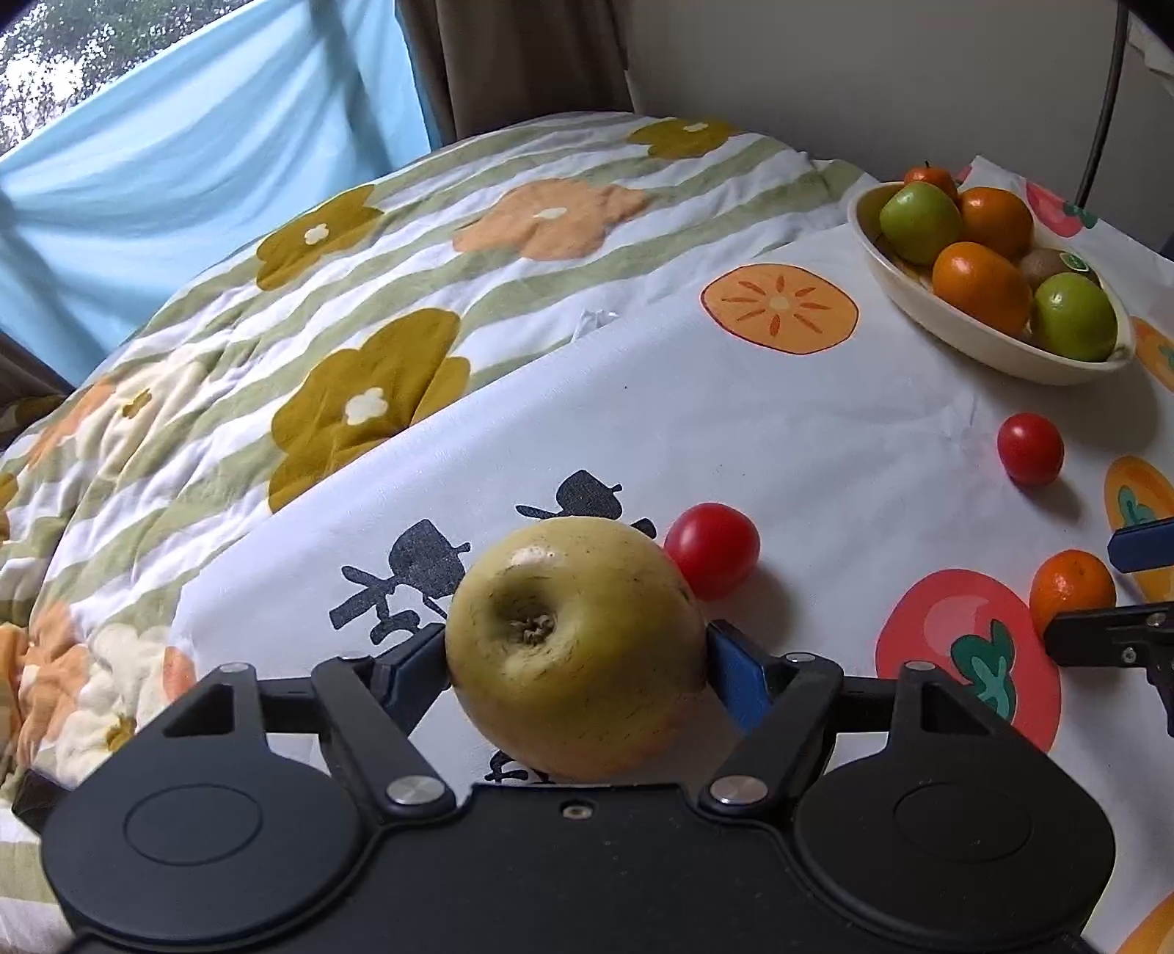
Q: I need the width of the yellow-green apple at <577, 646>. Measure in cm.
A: 6.1 centimetres
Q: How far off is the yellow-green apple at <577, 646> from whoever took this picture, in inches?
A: 4.4 inches
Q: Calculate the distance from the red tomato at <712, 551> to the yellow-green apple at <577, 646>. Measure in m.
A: 0.071 metres
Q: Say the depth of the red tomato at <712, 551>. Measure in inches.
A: 6.6 inches
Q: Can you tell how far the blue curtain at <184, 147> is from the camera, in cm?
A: 82.8 centimetres
